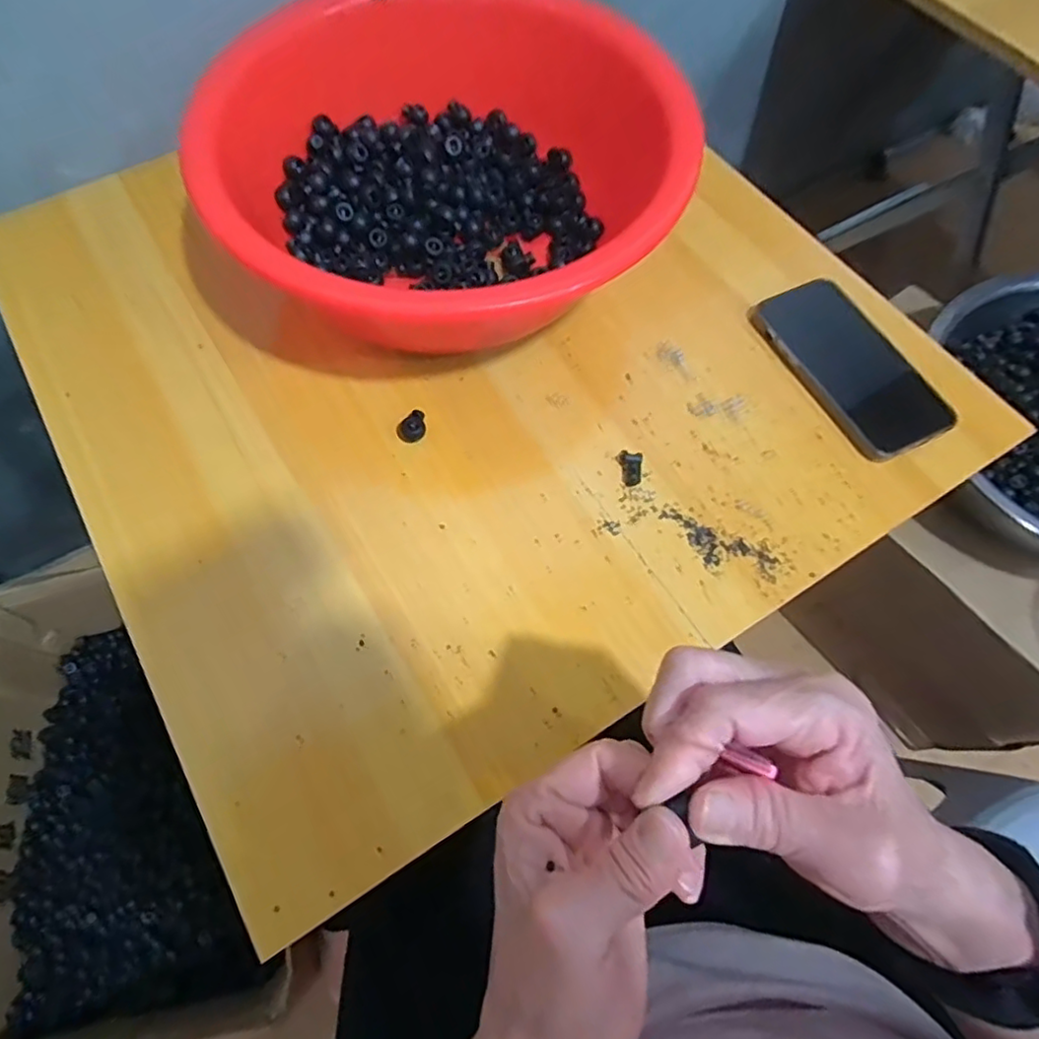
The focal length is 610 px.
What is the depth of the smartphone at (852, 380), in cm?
45.2
